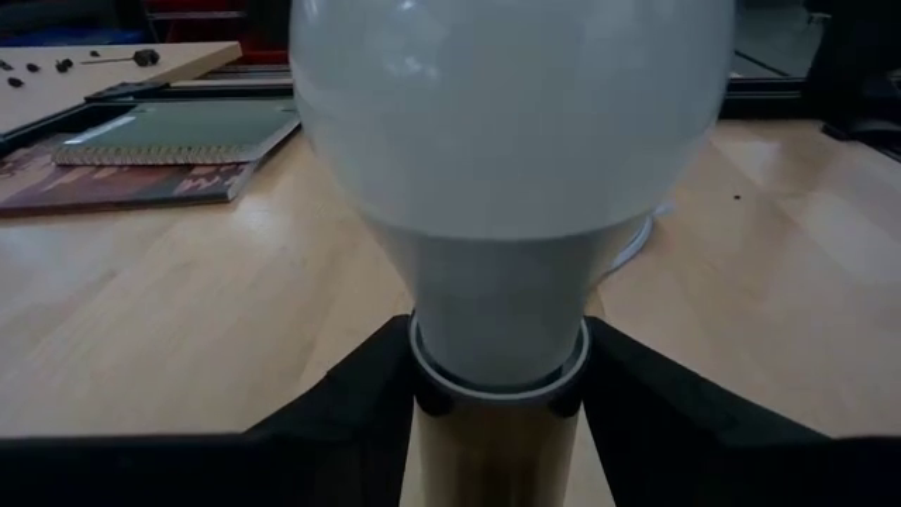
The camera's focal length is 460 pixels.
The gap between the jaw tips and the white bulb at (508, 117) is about 67 mm.
